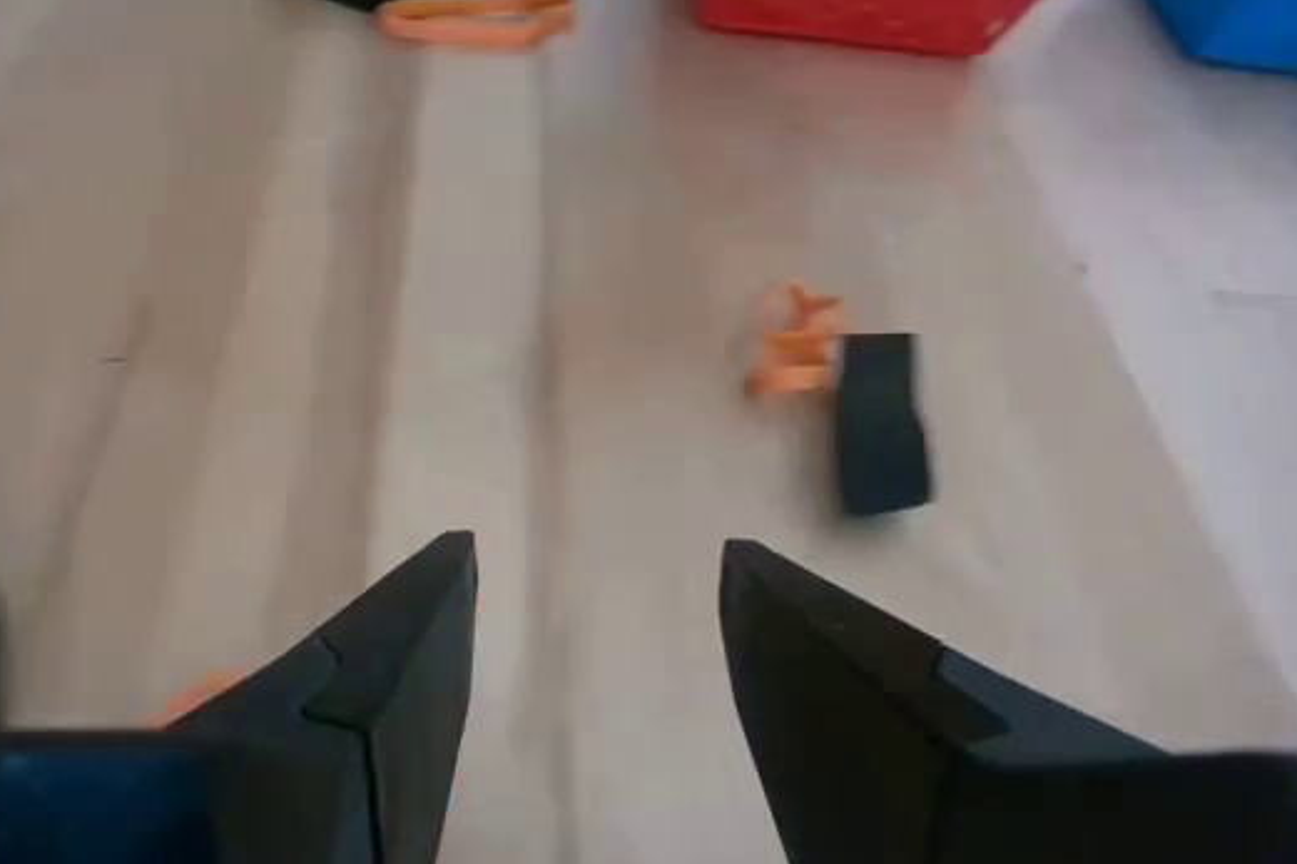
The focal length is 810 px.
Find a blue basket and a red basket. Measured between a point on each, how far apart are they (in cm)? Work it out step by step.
Blue basket: pixel (1240, 21), depth ~ 34.8 cm
Red basket: pixel (919, 13), depth ~ 32.5 cm
Offset in the image plane ~ 15.1 cm
Depth offset = 34.8 - 32.5 = 2.3 cm
Straight-line distance = sqrt(offset in the image plane**2 + depth offset**2) = sqrt(15.1**2 + 2.3**2) = 15.3 cm
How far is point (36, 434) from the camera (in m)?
0.201
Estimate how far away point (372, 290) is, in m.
0.240
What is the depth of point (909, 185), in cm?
29.8
